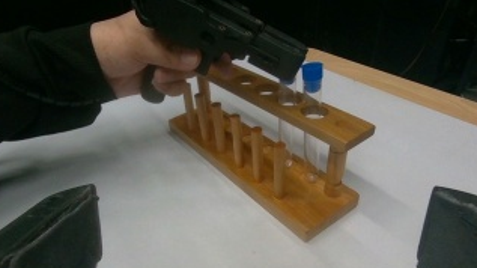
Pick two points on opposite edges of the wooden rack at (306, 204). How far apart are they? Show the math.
Actual size ≈ 20.0 cm
Edges: (185, 106), (351, 189)
Size in pixels = √((351 − 185)² + (189 − 106)²) = 186 px
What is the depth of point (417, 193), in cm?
30.5
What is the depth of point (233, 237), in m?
0.28
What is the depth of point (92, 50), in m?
0.28
